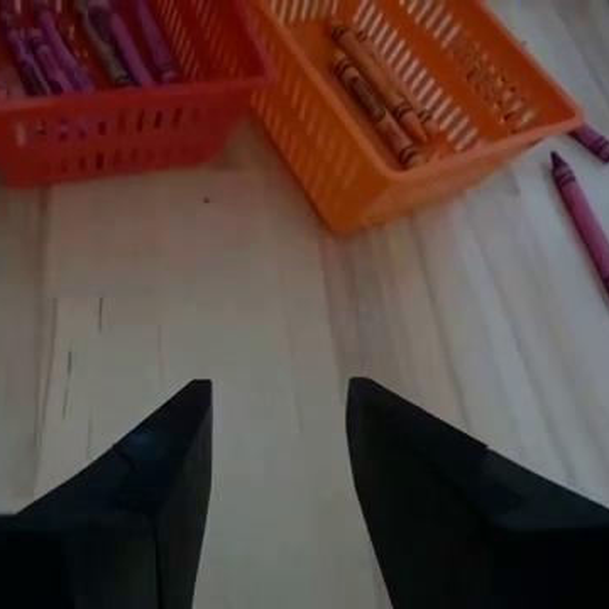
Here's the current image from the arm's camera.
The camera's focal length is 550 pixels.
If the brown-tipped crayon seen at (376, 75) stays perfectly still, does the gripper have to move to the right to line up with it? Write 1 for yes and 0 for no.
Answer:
1
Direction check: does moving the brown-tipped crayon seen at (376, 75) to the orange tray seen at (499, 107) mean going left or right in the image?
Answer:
right
